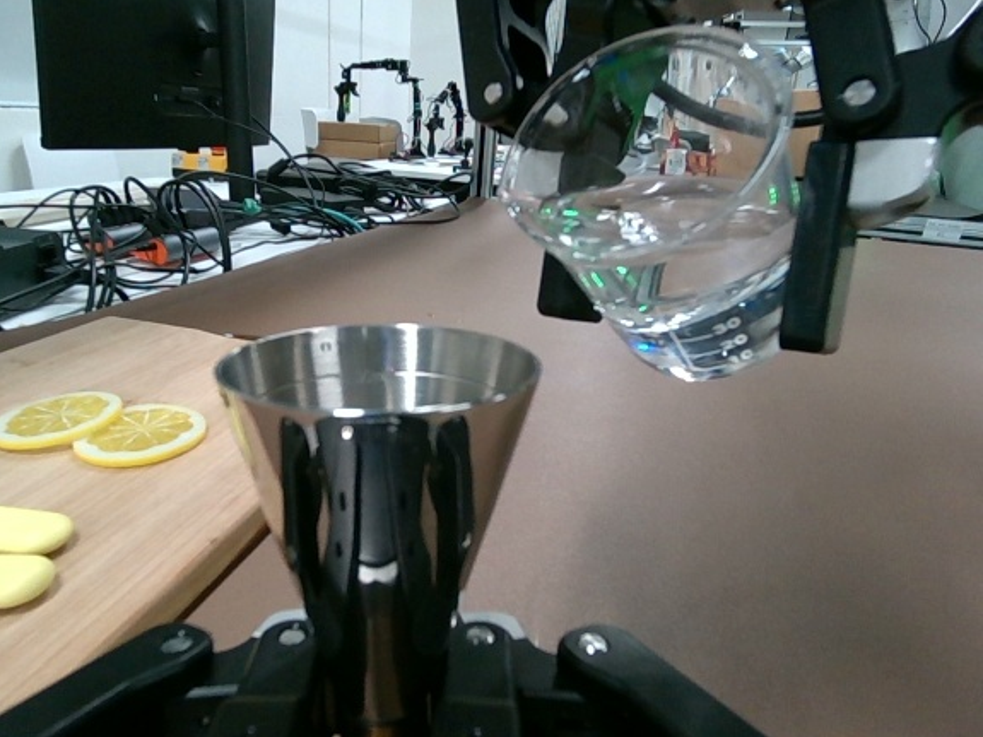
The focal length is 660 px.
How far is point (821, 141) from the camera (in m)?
0.155
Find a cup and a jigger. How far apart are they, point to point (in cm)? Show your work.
Cup: pixel (659, 202), depth ≈ 15.0 cm
Jigger: pixel (376, 431), depth ≈ 7.7 cm
Difference in the image plane ≈ 7.0 cm
Depth difference = 15.0 - 7.7 = 7.3 cm
Distance = √(difference in the image plane² + depth difference²) = √(7.0² + 7.3²) = 10.1 cm
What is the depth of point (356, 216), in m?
1.068
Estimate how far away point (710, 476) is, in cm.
34.4
